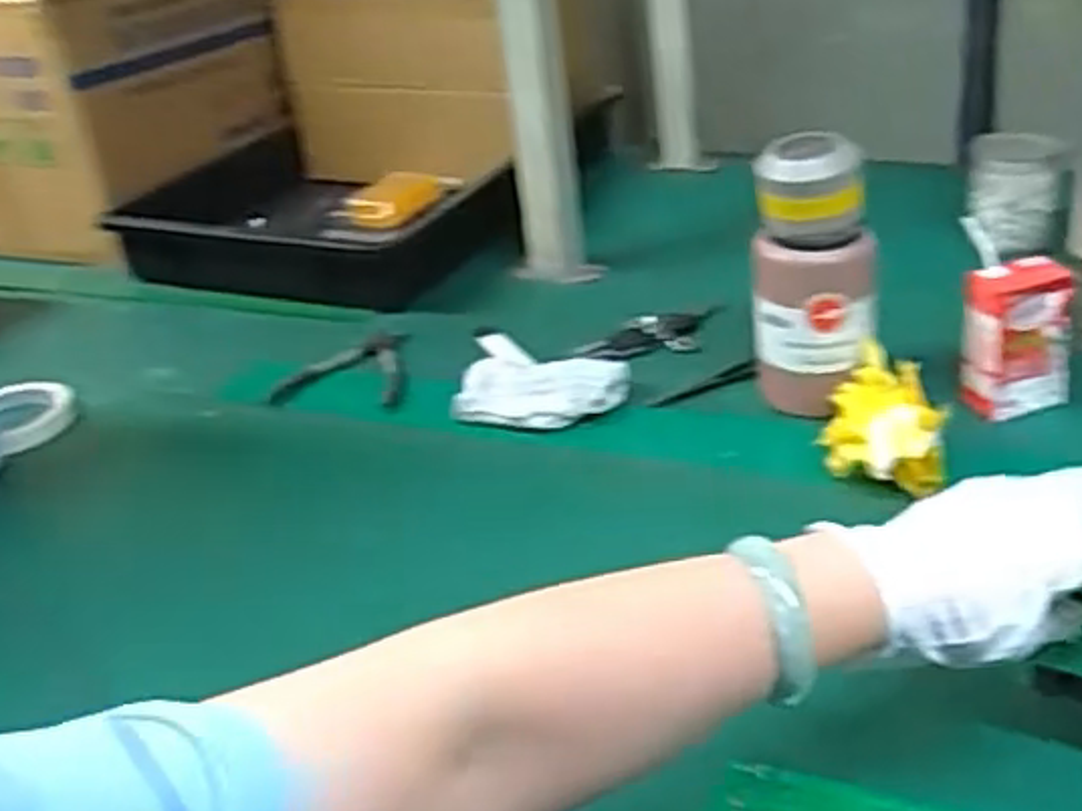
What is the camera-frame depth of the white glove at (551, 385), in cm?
88.1
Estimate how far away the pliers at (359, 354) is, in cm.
95.8
